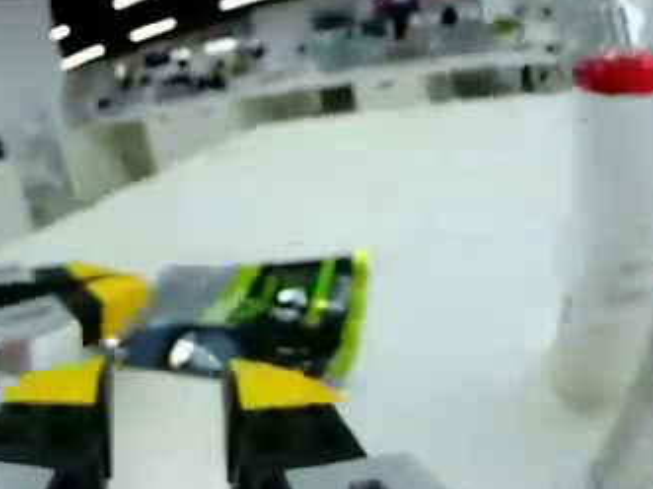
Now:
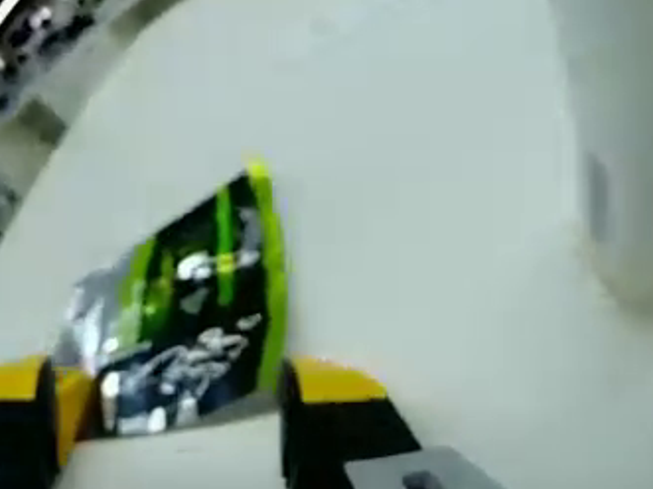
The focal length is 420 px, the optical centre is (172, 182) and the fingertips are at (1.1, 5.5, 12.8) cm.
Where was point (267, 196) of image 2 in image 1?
[362, 275]
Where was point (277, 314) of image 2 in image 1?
[346, 348]
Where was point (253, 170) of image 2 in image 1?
[357, 255]
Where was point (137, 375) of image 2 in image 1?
[213, 343]
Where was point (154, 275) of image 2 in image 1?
[257, 290]
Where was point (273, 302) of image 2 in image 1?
[346, 340]
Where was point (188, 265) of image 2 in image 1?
[288, 294]
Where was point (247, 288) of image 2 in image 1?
[329, 325]
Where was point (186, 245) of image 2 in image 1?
[289, 280]
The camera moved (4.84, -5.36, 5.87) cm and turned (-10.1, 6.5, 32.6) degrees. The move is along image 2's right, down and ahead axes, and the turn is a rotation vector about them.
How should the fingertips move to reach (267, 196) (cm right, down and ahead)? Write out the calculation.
Match in image 1: (362, 275)
Lens distortion: large, but it has little effect on this depth
Without the rotation = (362, 275) rotated by (10.1, -6.5, -32.6) degrees = (308, 103)
Disparity in y = 103 - 196 = -93 px
Pixels from centre = 103 - 182 = -79 px
Depth = (focal length * move down - pixels from centre * move ahead) / disparity = (420 * (-5.36) - (-79) * 5.87) / (-93) = (-2251.2 - (-463.73)) / (-93) = -1787.47 / (-93) = 19.2 cm
Right of the camera = (x - centre x) * depth / focal length = (267 - 172) * 19.2 / 420 = 4.3 cm
Down from the camera = (y - centre y) * depth / focal length = (196 - 182) * 19.2 / 420 = 0.6 cm
From the fingertips = (right, down, depth) - fingertips = (4.3, 0.6, 19.2) - (1.1, 5.5, 12.8) = (3.2, -4.9, 6.4) cm
Would closing now pinch that exact spot? no
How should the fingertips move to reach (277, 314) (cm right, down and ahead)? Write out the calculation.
Match in image 1: (346, 348)
Lens distortion: large, but it has little effect on this depth
Without the rotation = (346, 348) rotated by (10.1, -6.5, -32.6) degrees = (327, 169)
Disparity in y = 169 - 314 = -145 px
Pixels from centre = 169 - 182 = -13 px
Depth = (focal length * move down - pixels from centre * move ahead) / disparity = (420 * (-5.36) - (-13) * 5.87) / (-145) = (-2251.2 - (-76.31)) / (-145) = -2174.89 / (-145) = 15.0 cm
Right of the camera ≈ 4.0 cm
Down from the camera ≈ 5.0 cm
From the fingertips = (right, down, depth) - fingertips = (4.0, 5.0, 15.0) - (1.1, 5.5, 12.8) = (2.9, -0.5, 2.2) cm
Would closing now pinch that exact spot? no
